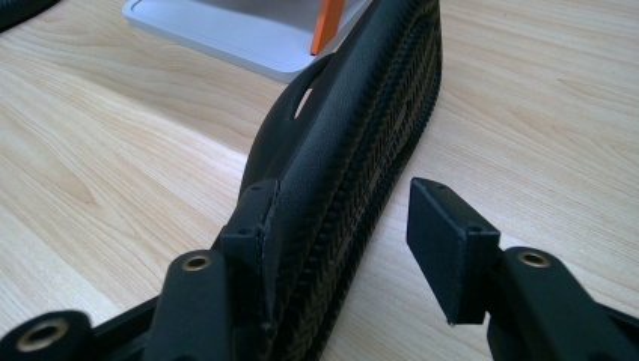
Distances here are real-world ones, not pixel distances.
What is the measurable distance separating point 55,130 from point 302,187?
0.275 meters

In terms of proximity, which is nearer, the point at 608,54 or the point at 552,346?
the point at 552,346

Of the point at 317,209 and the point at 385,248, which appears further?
the point at 385,248

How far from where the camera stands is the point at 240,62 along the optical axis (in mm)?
308

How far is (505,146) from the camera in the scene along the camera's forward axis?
0.797 ft

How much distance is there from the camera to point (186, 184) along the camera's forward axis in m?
0.246

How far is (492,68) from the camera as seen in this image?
0.287 metres

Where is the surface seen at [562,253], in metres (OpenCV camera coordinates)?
(0.150, 0.045, 0.199)

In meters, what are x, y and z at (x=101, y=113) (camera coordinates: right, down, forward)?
(-0.194, -0.060, 0.291)

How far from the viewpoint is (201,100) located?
0.291 meters

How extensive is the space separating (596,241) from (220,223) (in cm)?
24.1

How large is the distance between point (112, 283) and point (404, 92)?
21.7cm

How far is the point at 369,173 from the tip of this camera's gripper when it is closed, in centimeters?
6.0

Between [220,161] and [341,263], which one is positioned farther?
[220,161]

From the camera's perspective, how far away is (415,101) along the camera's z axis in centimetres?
21.0

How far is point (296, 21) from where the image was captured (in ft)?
1.073

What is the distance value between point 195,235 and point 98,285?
66 mm

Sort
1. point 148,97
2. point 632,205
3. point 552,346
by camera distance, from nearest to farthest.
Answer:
point 552,346, point 632,205, point 148,97

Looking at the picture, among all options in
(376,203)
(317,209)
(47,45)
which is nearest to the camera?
(317,209)

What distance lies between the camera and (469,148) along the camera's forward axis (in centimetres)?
24.5

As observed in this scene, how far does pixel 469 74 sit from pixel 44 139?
0.372 meters

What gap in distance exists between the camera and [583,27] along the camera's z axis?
0.306m

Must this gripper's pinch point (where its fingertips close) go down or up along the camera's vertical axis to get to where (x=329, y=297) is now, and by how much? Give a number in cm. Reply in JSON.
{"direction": "down", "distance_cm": 5.0}

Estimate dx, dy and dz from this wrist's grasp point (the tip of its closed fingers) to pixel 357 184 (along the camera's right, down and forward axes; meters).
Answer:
(0.010, -0.005, 0.045)

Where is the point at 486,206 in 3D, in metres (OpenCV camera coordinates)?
(0.112, 0.018, 0.219)

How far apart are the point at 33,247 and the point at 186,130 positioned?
13.3 cm

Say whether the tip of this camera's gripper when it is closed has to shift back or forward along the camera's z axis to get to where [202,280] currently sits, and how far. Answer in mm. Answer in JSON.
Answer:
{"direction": "back", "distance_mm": 49}
